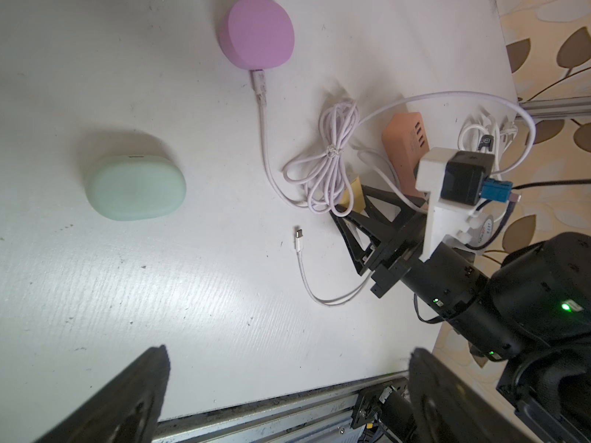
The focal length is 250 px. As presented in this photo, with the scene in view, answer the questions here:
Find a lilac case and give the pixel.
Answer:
(260, 38)

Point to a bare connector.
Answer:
(299, 234)

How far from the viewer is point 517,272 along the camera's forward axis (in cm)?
21.1

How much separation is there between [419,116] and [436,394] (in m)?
0.332

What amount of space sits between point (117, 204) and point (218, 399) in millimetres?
223

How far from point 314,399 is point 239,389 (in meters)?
0.148

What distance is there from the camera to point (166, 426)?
0.766 ft

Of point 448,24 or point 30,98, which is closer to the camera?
point 30,98

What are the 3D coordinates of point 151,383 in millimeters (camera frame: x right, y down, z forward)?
(-50, 52, 84)

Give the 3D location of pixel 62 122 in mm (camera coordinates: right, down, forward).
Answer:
(-142, -57, 146)

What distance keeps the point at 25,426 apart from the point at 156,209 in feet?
0.553

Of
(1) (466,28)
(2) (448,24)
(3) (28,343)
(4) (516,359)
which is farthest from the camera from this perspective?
(1) (466,28)

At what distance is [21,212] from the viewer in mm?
143

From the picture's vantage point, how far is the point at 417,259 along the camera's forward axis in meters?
0.252

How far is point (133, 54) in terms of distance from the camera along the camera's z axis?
159 millimetres

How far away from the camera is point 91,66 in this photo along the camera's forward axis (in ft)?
0.486

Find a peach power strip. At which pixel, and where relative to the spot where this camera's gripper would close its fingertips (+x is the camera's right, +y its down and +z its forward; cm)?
[404, 134], offset (14.2, -15.5, 22.6)

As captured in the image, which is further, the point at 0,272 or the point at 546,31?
the point at 546,31

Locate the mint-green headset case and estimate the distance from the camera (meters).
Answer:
(135, 187), 0.154 meters

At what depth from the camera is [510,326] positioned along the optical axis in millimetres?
227

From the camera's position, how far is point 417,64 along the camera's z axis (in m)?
0.358
